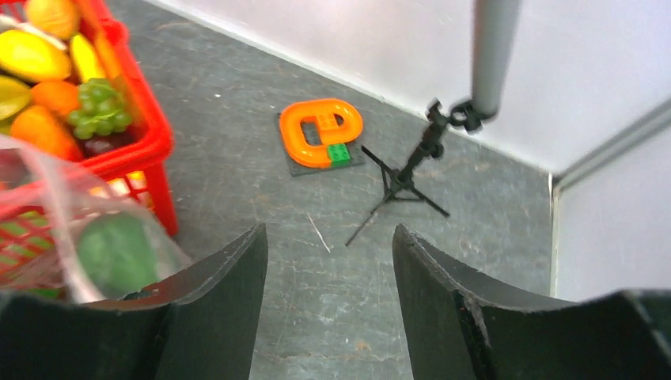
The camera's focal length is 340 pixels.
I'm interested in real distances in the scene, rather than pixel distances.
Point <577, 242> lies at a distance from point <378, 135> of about thirty-nine centimetres.
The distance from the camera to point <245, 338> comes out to eleven centimetres.
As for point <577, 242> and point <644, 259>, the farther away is point <577, 242>.
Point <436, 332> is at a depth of nine centimetres.
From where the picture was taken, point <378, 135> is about sixty-three centimetres away.
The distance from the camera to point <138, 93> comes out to twenty-eight centimetres.
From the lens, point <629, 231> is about fifty centimetres away.
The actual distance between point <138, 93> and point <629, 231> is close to sixty-five centimetres.
